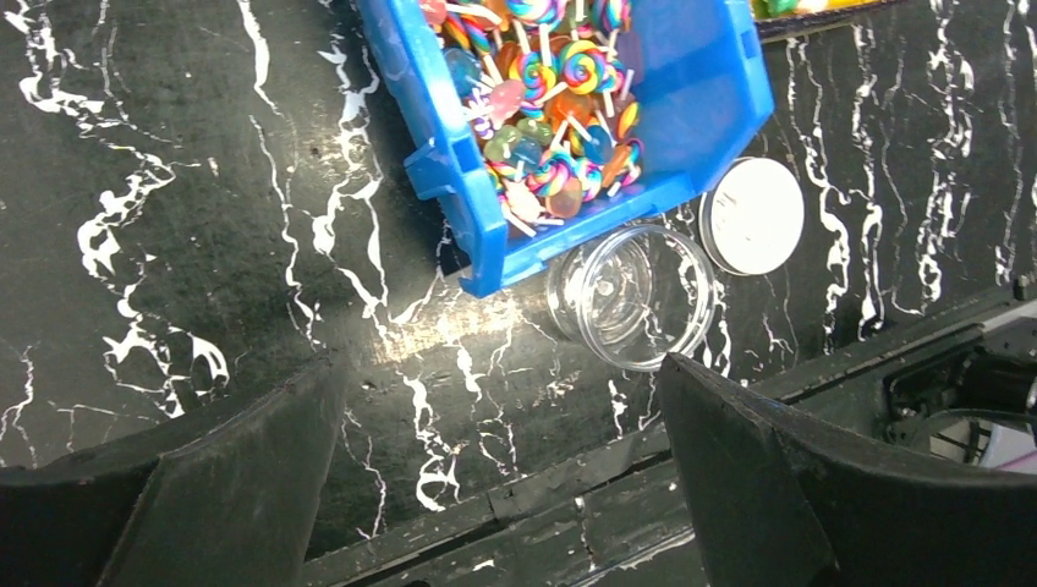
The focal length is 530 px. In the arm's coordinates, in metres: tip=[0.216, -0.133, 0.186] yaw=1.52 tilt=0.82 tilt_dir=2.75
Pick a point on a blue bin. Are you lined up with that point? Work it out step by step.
Blue bin: at (703, 88)
Spot straight below the gripper: (405, 296)
Error right in the image ≈ 0.136 m
Error up in the image ≈ 0.108 m
Image right, in the arm's axes = (cos(yaw), sin(yaw)) = (cos(1.52), sin(1.52)) = (0.051, 0.999)
Image up, in the arm's axes = (-sin(yaw), cos(yaw)) = (-0.999, 0.051)
Move = error right · image right + error up · image up = 0.136 · (0.051, 0.999) + 0.108 · (-0.999, 0.051) = (-0.101, 0.141) m
Target = tip + move = (0.216, -0.133) + (-0.101, 0.141) = (0.115, 0.008) m
Length of the move = √((-0.101)² + 0.141²) = 0.173 m
Lined up (within 0.02 m)? 0.173 ≥ 0.02, so no
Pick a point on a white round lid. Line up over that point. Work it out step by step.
White round lid: at (750, 214)
Spot straight below the gripper: (405, 296)
Error right in the image ≈ 0.240 m
Error up in the image ≈ 0.051 m
Image right, in the arm's axes = (cos(yaw), sin(yaw)) = (cos(1.52), sin(1.52)) = (0.051, 0.999)
Image up, in the arm's axes = (-sin(yaw), cos(yaw)) = (-0.999, 0.051)
Move = error right · image right + error up · image up = 0.240 · (0.051, 0.999) + 0.051 · (-0.999, 0.051) = (-0.039, 0.242) m
Target = tip + move = (0.216, -0.133) + (-0.039, 0.242) = (0.177, 0.109) m
Length of the move = √((-0.039)² + 0.242²) = 0.245 m
Lined up before moving (within 0.02 m)? 0.245 ≥ 0.02, so no
